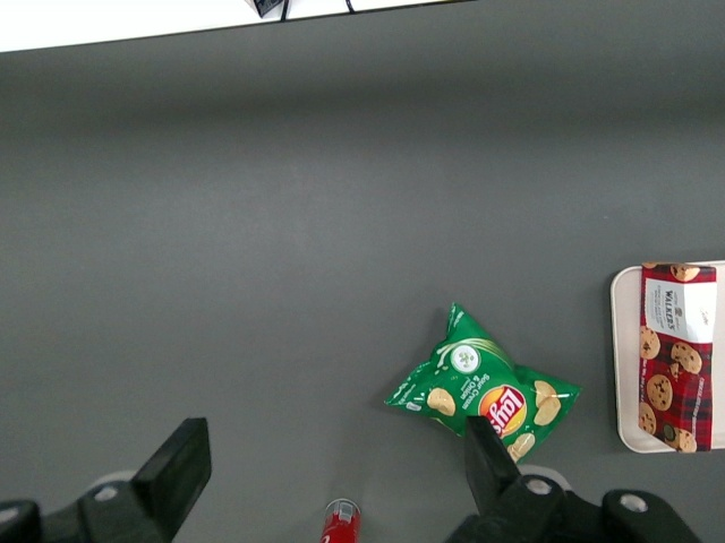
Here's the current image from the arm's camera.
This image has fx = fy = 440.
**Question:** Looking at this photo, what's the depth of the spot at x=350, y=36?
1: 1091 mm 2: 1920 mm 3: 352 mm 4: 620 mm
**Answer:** 4

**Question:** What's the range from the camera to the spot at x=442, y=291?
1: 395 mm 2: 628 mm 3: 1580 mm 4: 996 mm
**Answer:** 2

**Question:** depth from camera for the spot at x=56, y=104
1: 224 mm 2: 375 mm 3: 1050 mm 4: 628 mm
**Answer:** 4

